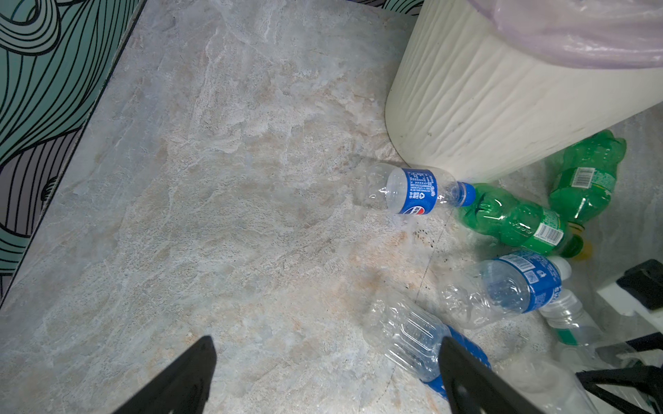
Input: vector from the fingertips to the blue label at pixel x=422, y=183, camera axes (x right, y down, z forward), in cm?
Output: [11.8, -8.5, 19.0]
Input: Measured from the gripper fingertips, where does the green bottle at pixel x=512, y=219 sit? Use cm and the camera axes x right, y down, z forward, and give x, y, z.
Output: [23.4, -4.4, 19.7]
